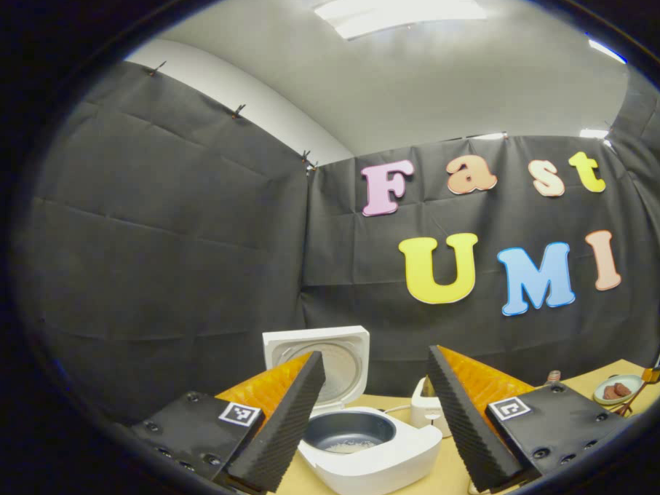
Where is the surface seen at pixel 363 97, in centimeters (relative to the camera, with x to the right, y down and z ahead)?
(28.3, -195.4, 212.9)

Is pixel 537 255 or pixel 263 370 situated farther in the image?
pixel 263 370

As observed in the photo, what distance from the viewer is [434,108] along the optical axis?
2063 millimetres

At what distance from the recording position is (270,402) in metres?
0.084

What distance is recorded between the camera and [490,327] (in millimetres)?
722

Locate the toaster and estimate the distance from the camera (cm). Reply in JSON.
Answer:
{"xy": [418, 410], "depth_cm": 45.4}

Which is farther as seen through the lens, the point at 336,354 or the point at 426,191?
the point at 426,191

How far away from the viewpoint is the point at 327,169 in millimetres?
1459

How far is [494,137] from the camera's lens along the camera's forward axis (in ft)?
3.008

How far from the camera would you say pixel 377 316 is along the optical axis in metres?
0.983

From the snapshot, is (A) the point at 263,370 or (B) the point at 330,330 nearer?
(B) the point at 330,330

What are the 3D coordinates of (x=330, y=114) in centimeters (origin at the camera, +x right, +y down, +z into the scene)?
(-7.5, -188.3, 249.2)

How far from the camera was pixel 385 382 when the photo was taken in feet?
2.851

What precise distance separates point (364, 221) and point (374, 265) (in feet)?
0.889

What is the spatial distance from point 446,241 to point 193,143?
1219 millimetres

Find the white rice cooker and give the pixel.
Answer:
(383, 464)

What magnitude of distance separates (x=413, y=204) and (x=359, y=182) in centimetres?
37.3

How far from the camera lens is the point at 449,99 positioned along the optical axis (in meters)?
1.850

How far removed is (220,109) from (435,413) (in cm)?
160.4
